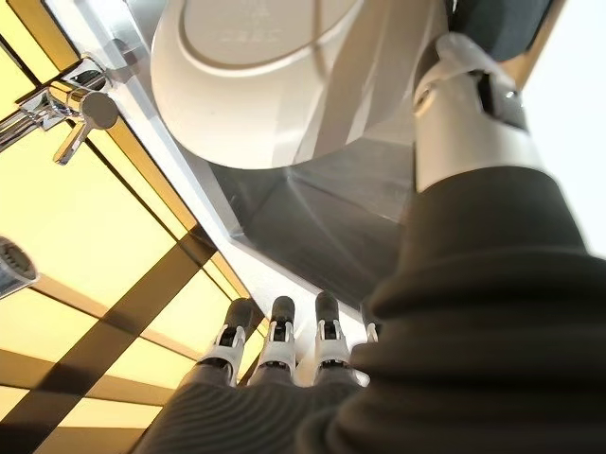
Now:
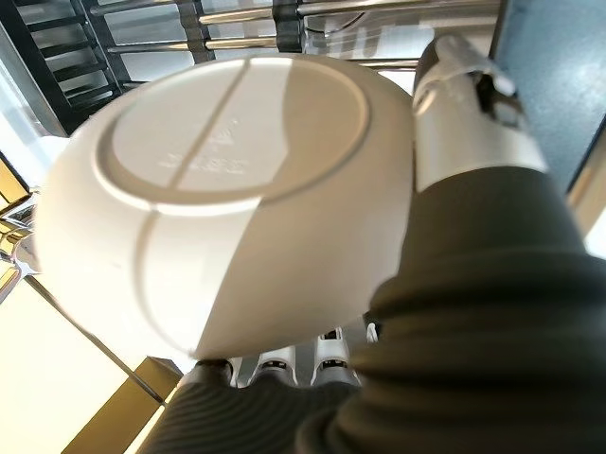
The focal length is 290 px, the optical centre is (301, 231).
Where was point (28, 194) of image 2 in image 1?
[80, 60]
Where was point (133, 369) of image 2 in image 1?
[178, 238]
